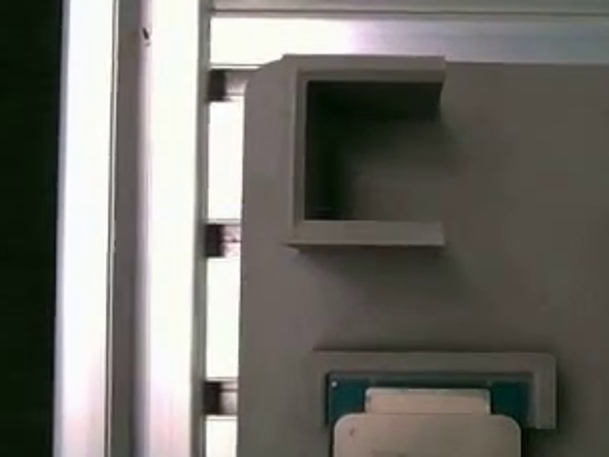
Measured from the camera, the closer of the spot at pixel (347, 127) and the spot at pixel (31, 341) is the spot at pixel (347, 127).
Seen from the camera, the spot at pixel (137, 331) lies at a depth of 0.210 metres.
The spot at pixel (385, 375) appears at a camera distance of 0.183 metres.
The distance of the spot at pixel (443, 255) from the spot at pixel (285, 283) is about 0.040 metres.
